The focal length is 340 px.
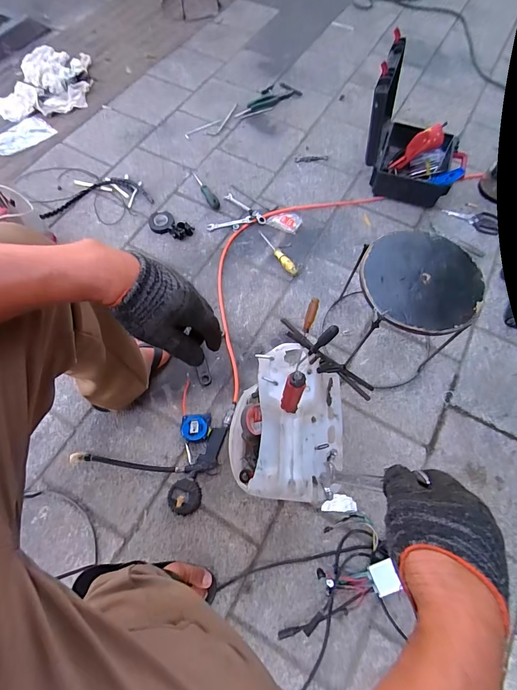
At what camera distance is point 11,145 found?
45.32 inches

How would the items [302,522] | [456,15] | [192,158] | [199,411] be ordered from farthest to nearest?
[456,15] → [192,158] → [199,411] → [302,522]

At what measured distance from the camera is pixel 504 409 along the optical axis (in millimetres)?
817

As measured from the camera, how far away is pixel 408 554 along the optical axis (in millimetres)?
253

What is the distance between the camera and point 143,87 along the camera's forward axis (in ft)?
4.338

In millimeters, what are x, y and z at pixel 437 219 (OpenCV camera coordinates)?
(561, -392, 1049)

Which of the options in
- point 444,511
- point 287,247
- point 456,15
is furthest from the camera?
point 456,15

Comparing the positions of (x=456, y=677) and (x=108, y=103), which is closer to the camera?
(x=456, y=677)

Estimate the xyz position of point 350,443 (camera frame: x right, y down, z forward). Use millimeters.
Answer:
(215, 230, 782)

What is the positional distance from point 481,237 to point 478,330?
322 millimetres

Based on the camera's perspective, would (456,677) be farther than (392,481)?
No

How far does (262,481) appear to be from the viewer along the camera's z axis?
478 mm

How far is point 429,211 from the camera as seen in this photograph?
106.4 cm

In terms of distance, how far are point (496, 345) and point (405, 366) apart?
257 millimetres

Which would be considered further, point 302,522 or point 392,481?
point 302,522

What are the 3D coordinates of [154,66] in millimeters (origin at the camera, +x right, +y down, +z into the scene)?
(-442, -1179, 1421)

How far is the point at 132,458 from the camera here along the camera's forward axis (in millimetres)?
776

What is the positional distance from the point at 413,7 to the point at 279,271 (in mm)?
1720

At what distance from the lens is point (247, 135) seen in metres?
1.250

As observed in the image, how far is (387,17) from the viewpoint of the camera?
1568 millimetres

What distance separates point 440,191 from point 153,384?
1.006 m

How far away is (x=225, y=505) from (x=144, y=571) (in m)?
0.200

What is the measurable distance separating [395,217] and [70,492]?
1163mm
